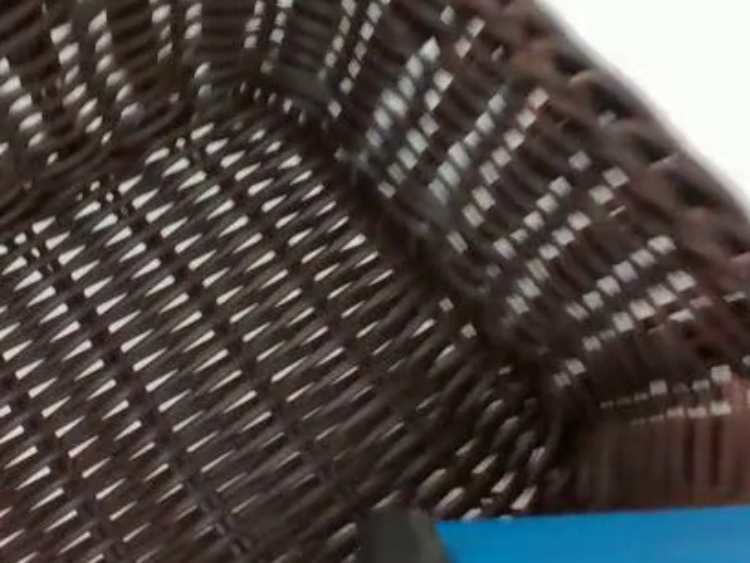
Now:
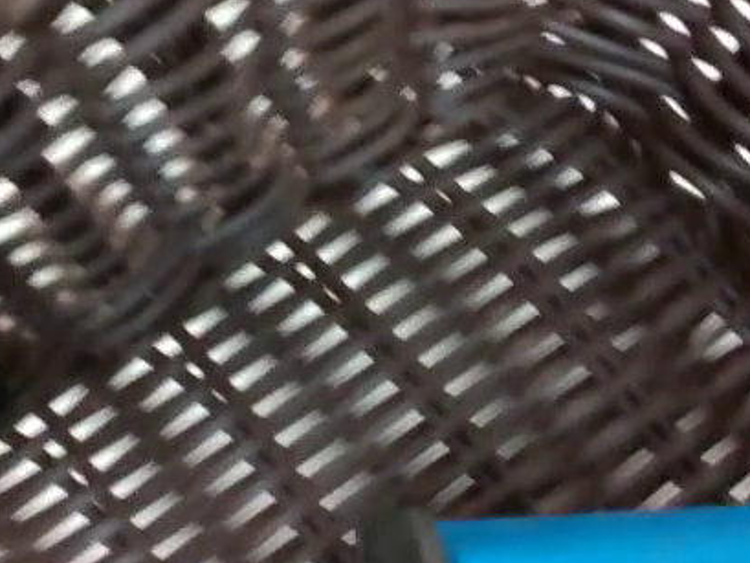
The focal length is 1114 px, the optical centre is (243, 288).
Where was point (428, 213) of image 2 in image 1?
[187, 165]
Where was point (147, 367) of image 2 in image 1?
[5, 249]
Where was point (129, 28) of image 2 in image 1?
[1, 36]
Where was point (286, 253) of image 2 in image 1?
[98, 186]
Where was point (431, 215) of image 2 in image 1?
[189, 166]
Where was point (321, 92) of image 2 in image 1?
[121, 85]
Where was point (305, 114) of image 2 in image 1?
[111, 98]
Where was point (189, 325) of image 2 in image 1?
[34, 225]
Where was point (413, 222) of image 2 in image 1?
[178, 170]
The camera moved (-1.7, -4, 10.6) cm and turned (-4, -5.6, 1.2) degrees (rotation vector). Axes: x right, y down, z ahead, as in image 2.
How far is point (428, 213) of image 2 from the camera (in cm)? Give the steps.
Match in image 1: (187, 165)
Lens distortion: small
Without the rotation = (187, 165) rotated by (4, 5.6, -1.2) degrees = (293, 86)
Shift in x = 293 - 428 = -135 px
Pixels from centre = 293 - 243 = 50 px
Depth = (focal length × move right - pixels from centre × move ahead) / shift = (1114 × (-1.7) - 50 × 10.6) / (-135) = (-1893.8 - 530) / (-135) = -2423.8 / (-135) = 18.0 cm
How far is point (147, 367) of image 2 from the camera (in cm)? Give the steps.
Match in image 1: (5, 249)
Lens distortion: small
Without the rotation = (5, 249) rotated by (4, 5.6, -1.2) degrees = (114, 176)
Shift in y = 176 - 367 = -191 px
Pixels from centre = 176 - 288 = -112 px
Depth = (focal length × move down - pixels from centre × move ahead) / shift = (1114 × (-4) - (-112) × 10.6) / (-191) = (-4456 - (-1187.2)) / (-191) = -3268.8 / (-191) = 17.1 cm
